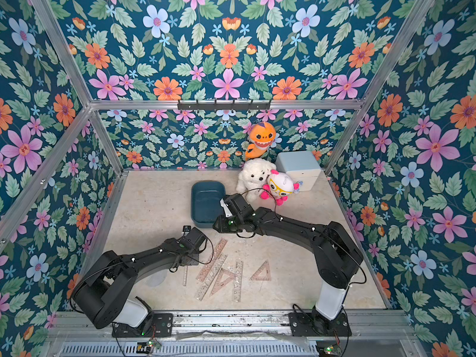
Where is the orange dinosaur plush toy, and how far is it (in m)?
(263, 134), 0.983 m
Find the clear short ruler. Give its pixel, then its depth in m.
(238, 272), 0.873 m
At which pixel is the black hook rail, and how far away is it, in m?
(197, 106), 0.935 m
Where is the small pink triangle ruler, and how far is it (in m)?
(263, 273), 0.873 m
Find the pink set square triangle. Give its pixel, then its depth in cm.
(225, 277), 86.1 cm
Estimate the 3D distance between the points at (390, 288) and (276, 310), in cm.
46.8
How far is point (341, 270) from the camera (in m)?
0.479
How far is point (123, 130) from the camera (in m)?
1.077
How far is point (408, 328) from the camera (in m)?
0.759
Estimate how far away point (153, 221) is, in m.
1.025
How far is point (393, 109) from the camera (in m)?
0.824
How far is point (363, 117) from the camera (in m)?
0.981
